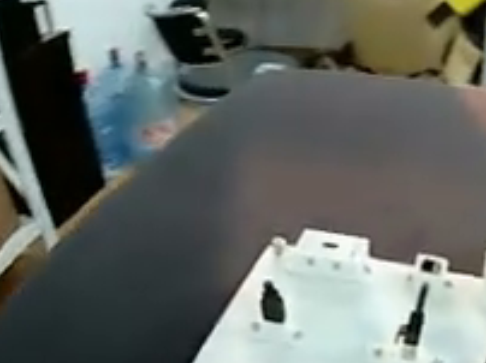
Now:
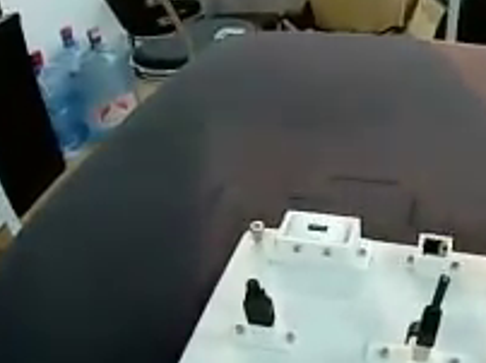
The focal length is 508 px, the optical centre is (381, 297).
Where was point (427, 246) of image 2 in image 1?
[424, 265]
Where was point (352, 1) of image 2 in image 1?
[390, 41]
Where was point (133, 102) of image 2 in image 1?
[173, 127]
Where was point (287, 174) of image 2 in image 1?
[309, 201]
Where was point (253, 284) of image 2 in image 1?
[269, 285]
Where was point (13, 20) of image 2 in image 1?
[62, 37]
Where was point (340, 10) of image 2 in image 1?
[379, 50]
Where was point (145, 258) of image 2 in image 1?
[179, 262]
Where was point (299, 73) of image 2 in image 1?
[329, 110]
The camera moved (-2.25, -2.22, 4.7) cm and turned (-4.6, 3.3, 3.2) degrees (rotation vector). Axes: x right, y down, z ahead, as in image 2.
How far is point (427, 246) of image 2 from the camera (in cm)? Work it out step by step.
In image 1: (424, 265)
Lens distortion: small
With the camera's turn undone = (424, 265) rotated by (4.6, -3.3, -3.2) degrees = (392, 222)
Parallax in x = 392 - 427 = -35 px
Pixels from centre = 392 - 381 = 11 px
Depth = (focal length * move right - pixels from centre * move ahead) / parallax = (508 * (-2.25) - 11 * 4.7) / (-35) = (-1143 - 51.7) / (-35) = -1194.7 / (-35) = 34.1 cm
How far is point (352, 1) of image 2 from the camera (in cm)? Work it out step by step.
In image 1: (390, 41)
Lens distortion: too large to triangulate
Estimated depth: about 163.7 cm
